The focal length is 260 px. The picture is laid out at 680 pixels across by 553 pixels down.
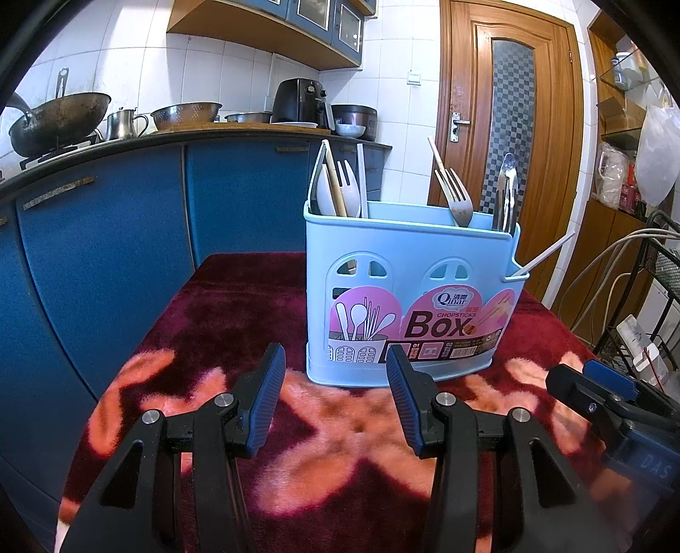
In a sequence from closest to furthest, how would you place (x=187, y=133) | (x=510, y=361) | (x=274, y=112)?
1. (x=510, y=361)
2. (x=187, y=133)
3. (x=274, y=112)

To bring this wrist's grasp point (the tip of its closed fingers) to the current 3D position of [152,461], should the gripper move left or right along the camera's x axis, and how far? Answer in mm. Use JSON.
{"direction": "left", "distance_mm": 49}

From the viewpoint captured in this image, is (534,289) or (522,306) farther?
(534,289)

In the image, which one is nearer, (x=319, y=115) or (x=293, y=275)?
(x=293, y=275)

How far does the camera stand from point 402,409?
0.085m

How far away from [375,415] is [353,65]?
178.7 cm

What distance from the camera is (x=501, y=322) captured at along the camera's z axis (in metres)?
0.205

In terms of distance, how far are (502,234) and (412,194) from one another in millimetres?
1446

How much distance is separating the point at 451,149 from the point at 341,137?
0.729 meters

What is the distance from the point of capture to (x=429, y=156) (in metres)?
1.327

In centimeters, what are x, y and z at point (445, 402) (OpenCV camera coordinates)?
(3.4, 3.8, 7.2)

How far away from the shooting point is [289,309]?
12.01 inches

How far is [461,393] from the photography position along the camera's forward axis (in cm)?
19.9

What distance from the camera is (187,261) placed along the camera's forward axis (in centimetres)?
54.0

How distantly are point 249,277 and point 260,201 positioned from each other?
1.350ft

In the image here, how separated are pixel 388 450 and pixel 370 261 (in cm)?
12.9

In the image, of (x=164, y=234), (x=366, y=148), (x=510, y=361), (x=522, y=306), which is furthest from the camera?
(x=366, y=148)

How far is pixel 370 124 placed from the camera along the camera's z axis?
1.238 metres

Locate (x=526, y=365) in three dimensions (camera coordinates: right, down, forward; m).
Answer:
(0.210, 0.092, 0.226)

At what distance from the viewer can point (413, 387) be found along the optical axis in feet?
0.272

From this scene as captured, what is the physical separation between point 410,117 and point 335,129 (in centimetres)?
56.4

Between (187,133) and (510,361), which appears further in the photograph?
(187,133)

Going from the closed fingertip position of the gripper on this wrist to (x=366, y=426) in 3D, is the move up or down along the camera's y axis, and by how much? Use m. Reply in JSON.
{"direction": "down", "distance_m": 0.070}

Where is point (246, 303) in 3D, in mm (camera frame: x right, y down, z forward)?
(-114, 25, 309)

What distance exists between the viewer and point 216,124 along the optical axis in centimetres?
46.4

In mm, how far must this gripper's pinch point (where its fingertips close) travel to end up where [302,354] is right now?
119

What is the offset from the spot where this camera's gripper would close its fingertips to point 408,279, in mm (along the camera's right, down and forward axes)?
(45, -37, 35)
